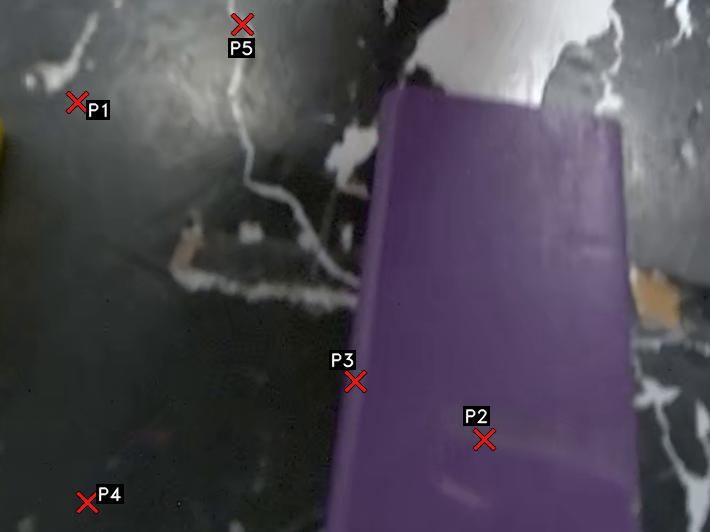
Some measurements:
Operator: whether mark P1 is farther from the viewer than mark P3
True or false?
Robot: true
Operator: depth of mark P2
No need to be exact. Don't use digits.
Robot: seven centimetres
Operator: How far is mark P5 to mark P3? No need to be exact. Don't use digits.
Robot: six centimetres
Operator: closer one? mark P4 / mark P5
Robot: mark P4
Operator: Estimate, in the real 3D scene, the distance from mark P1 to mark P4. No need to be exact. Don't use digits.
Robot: five centimetres
